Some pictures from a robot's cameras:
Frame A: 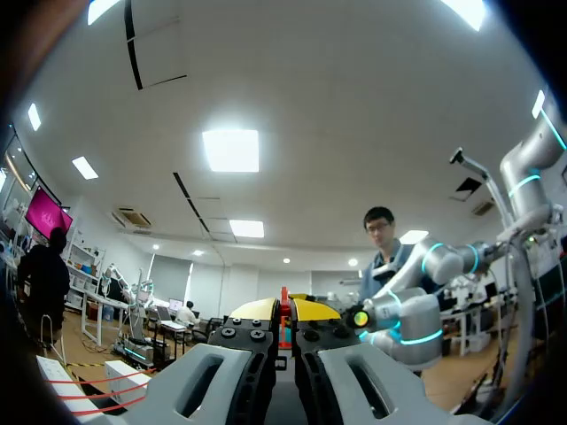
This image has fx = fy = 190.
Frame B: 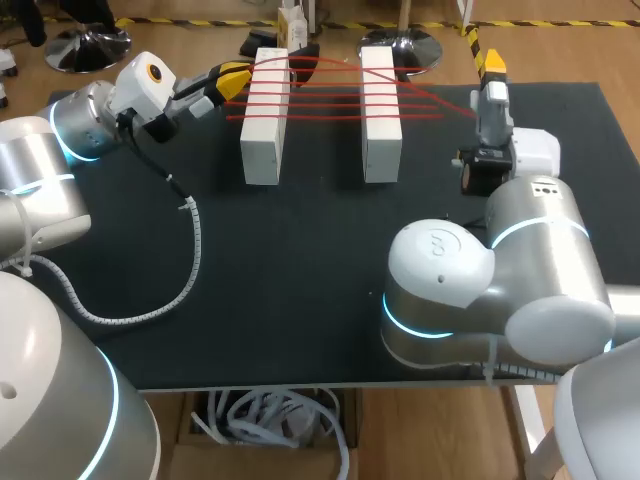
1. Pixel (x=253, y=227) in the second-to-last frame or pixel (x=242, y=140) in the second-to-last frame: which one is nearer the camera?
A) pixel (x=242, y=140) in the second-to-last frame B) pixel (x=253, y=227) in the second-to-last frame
A) pixel (x=242, y=140) in the second-to-last frame
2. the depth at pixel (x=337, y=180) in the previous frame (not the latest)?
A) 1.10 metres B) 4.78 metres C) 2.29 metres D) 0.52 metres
C) 2.29 metres
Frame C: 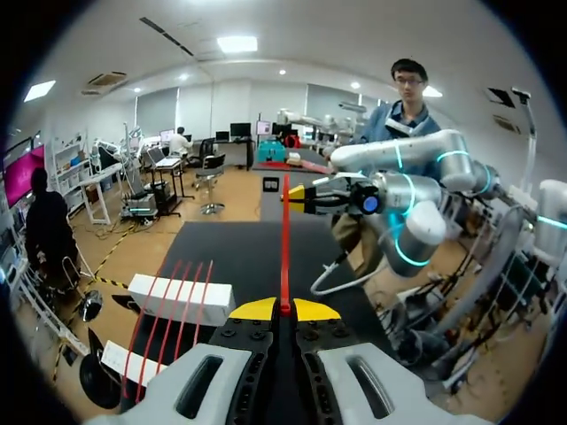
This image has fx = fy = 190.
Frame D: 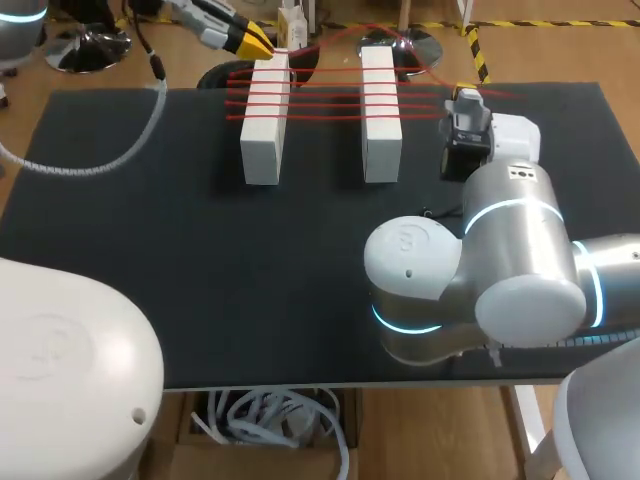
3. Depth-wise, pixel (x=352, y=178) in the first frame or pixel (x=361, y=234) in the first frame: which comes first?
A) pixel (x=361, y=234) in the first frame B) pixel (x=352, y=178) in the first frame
B) pixel (x=352, y=178) in the first frame
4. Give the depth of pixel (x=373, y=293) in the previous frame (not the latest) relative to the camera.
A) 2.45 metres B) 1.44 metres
B) 1.44 metres
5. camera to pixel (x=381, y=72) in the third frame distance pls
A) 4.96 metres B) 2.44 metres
B) 2.44 metres
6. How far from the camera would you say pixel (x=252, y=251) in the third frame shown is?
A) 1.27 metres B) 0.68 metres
B) 0.68 metres
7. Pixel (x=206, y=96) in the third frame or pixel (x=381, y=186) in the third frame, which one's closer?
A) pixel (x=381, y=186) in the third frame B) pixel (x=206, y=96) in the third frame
A) pixel (x=381, y=186) in the third frame
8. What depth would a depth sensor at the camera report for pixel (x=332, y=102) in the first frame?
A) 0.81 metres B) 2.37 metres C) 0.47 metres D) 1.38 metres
D) 1.38 metres
